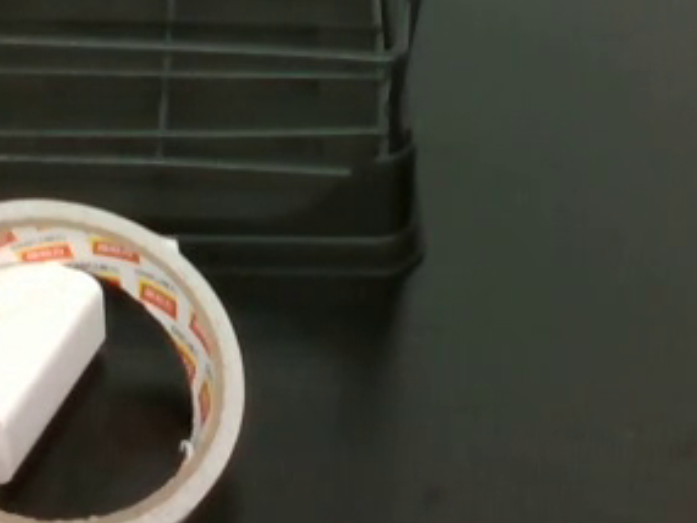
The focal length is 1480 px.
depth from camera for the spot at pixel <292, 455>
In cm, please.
Somewhere near 39.6 centimeters.

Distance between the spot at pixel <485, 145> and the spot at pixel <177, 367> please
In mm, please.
Just about 147 millimeters.

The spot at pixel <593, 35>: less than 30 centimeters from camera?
Nope

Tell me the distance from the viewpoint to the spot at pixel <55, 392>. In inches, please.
The depth is 15.0 inches.

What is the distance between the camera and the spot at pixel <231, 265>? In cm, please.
44.1 centimeters from the camera.

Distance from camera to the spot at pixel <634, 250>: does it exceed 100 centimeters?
Nope

